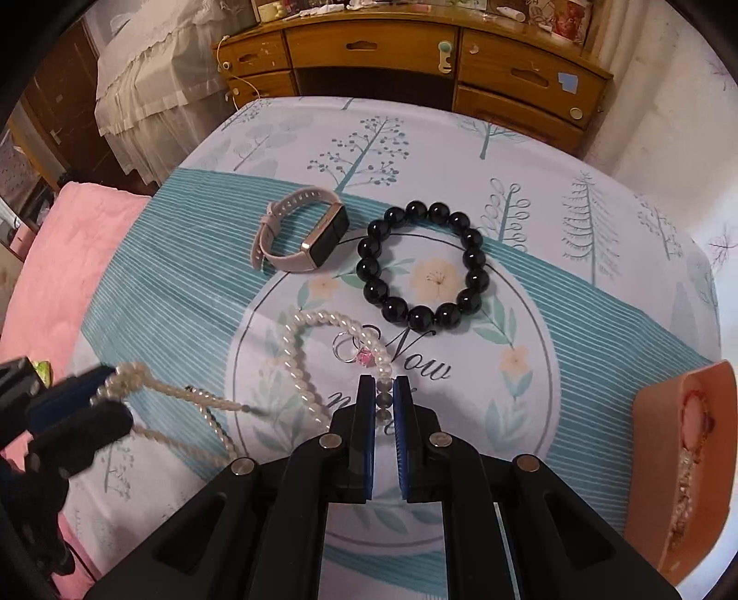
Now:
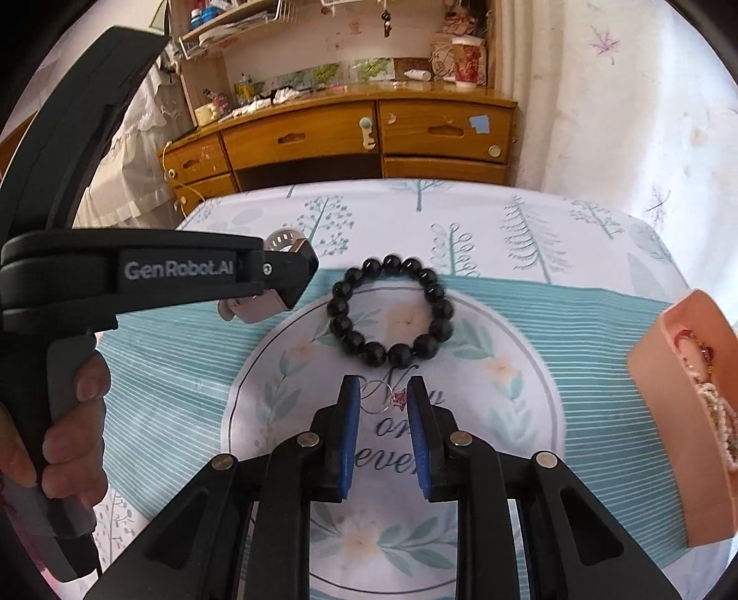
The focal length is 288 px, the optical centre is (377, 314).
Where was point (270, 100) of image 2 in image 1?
[343, 6]
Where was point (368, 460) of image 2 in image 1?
hidden
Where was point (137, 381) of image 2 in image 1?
[154, 286]
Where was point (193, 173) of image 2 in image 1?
[249, 67]
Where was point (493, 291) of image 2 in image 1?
[534, 274]
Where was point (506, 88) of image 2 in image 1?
[604, 57]
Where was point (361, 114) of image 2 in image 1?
[442, 37]
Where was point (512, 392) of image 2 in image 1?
[516, 389]
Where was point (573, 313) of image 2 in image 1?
[605, 326]
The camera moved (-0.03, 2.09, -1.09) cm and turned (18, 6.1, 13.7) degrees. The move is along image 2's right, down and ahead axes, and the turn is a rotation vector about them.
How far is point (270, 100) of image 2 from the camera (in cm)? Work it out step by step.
In image 1: (343, 6)
Lens distortion: too large to triangulate
Depth ≈ 68.9 cm
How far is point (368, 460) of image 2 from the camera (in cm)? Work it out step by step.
In image 1: hidden, so can't triangulate
Depth ≈ 11.6 cm
